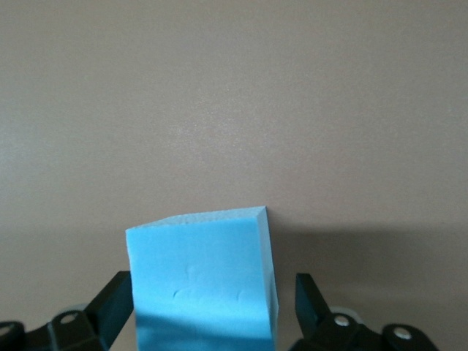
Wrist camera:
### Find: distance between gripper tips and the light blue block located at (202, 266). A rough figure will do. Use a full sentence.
From the fingertips, the distance to the light blue block located at (202, 266) comes to 6 centimeters.

